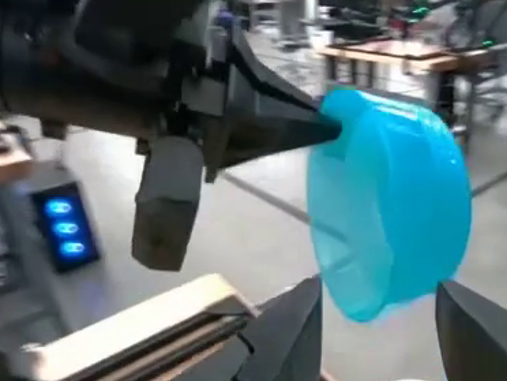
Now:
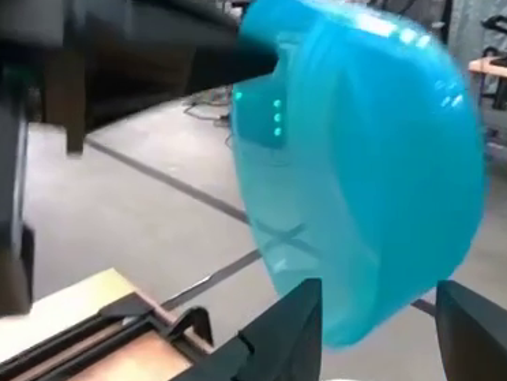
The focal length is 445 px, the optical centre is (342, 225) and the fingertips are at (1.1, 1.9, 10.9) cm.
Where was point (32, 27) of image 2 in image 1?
[206, 107]
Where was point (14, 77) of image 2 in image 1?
[194, 133]
